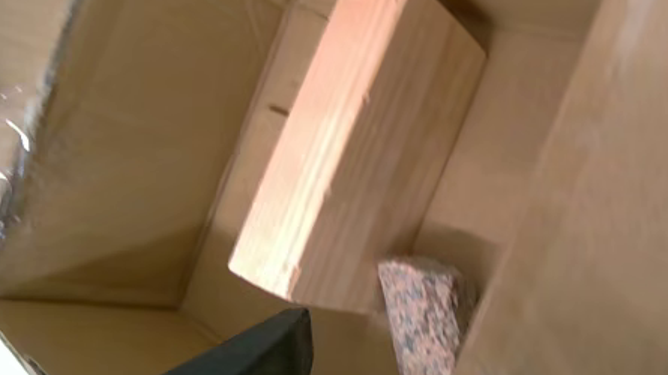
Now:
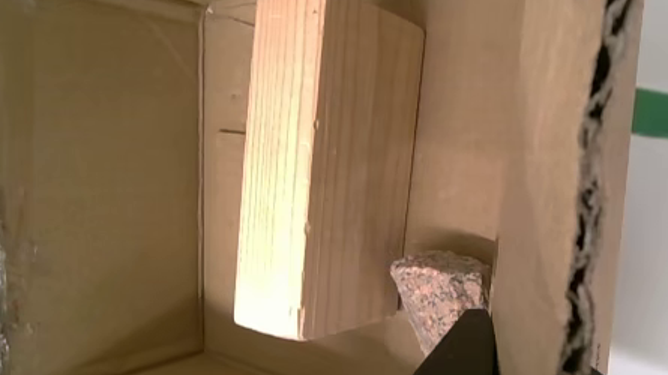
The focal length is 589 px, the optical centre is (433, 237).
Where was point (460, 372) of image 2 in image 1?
on the gripper
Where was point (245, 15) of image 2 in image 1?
[326, 13]
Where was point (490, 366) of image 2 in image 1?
on the gripper
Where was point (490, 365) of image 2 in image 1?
on the gripper
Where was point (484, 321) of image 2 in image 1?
on the gripper
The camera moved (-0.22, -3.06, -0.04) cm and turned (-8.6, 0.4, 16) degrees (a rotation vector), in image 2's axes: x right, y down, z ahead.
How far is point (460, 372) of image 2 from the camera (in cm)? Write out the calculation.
Match in image 1: it moves with the camera, so can't triangulate
Depth ≈ 7.8 cm
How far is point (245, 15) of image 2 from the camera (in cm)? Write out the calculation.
Match in image 1: (326, 13)
Lens distortion: small
With the camera's turn undone = (326, 13) rotated by (8.6, -0.4, -16) degrees = (240, -52)
Disparity in y = -52 − 15 = -67 px
Pixels from centre = -52 − 237 = -289 px
Depth = (focal length × move down − pixels from centre × move ahead) / disparity = (589 × (-3.06) − (-289) × (-0.04)) / (-67) = (-1802.34 − 11.56) / (-67) = -1813.9 / (-67) = 27.1 cm
